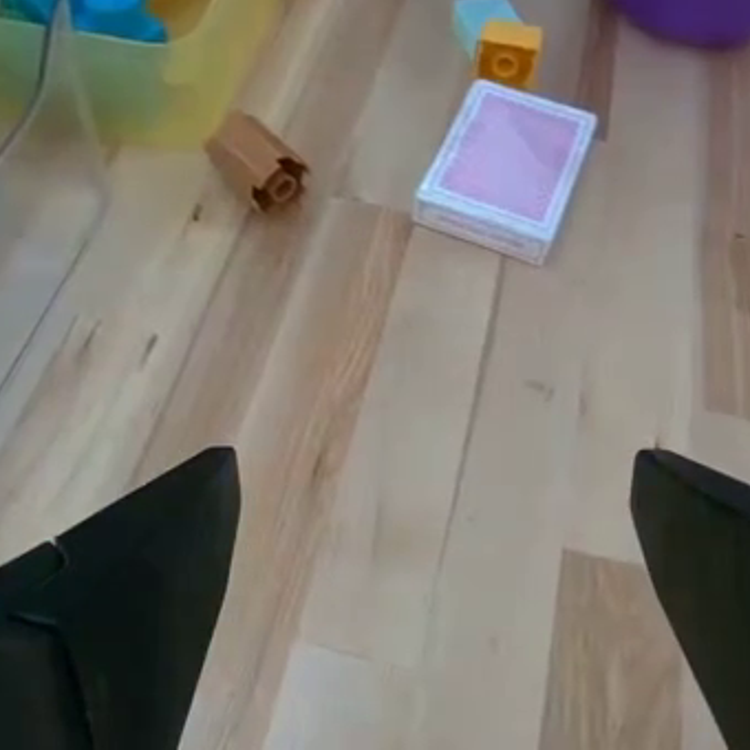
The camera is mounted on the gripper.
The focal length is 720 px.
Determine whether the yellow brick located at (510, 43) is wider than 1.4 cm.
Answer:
Yes.
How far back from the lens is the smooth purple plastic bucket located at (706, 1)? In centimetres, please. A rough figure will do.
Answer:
39 cm.
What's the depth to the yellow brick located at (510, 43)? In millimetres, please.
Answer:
372 mm.
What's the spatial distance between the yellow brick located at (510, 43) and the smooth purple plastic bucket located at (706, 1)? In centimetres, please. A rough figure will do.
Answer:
12 cm.
